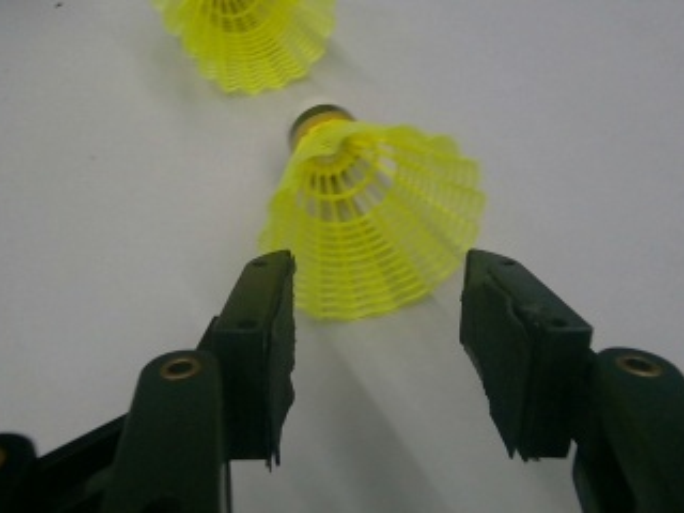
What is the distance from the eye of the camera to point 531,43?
0.24 meters

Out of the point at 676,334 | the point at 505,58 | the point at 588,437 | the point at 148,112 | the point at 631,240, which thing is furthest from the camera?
the point at 505,58

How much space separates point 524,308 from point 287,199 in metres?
0.10

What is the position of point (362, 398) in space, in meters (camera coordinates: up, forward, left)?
(-0.042, 0.138, -0.006)

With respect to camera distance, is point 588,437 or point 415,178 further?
point 415,178

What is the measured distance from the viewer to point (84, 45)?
0.22 metres

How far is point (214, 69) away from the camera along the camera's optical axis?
0.20 m

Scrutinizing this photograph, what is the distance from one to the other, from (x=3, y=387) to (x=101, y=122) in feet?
0.36

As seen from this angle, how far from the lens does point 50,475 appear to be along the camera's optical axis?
2.32 inches

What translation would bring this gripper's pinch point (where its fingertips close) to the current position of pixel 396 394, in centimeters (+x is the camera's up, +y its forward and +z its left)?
(-3.5, 2.7, -0.8)

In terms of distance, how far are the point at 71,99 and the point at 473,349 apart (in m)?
0.20

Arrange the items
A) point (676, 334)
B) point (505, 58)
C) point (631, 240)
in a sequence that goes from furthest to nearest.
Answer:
point (505, 58)
point (631, 240)
point (676, 334)

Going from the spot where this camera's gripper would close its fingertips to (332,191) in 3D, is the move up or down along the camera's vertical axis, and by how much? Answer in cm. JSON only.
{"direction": "up", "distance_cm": 3.0}

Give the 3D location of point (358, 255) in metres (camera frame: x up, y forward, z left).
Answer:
(0.000, 0.161, -0.006)

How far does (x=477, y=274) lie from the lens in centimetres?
9.3

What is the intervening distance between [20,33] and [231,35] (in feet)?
0.34

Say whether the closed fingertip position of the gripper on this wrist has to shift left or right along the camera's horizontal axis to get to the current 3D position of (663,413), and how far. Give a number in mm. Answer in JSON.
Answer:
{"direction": "right", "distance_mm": 32}

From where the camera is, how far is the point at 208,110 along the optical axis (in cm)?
19.9

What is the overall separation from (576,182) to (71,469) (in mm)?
193

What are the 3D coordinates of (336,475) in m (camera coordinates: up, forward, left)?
(-0.060, 0.126, 0.001)

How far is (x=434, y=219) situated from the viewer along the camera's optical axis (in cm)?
16.8

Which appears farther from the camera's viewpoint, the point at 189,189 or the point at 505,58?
the point at 505,58

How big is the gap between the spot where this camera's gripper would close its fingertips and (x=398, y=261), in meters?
0.05

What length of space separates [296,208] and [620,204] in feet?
0.42

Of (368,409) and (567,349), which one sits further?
(368,409)

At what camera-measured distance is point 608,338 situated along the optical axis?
0.15m

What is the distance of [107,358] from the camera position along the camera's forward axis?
140mm
